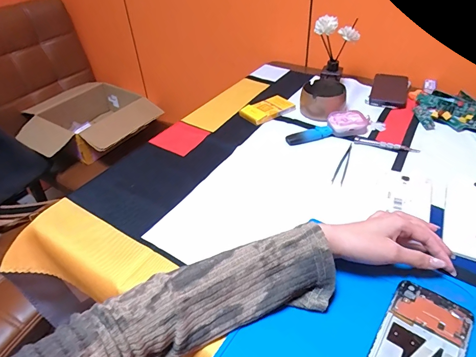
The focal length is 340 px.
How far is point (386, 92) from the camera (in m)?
0.71
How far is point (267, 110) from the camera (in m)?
0.67
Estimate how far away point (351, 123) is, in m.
0.60
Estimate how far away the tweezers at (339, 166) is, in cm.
53.9
